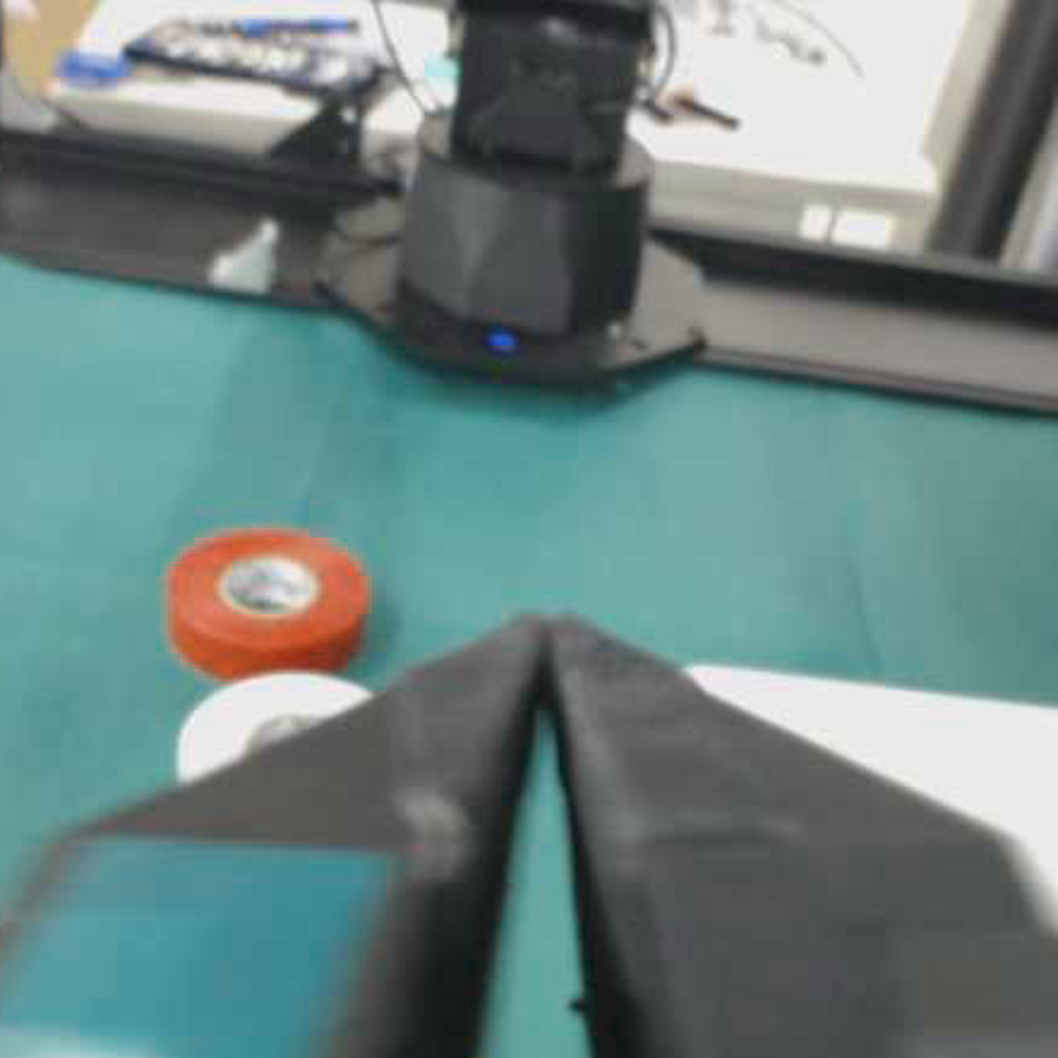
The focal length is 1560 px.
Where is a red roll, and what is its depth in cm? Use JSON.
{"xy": [260, 598], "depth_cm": 58.0}
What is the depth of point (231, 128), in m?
1.215
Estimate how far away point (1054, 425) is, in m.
0.835
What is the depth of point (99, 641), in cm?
56.1
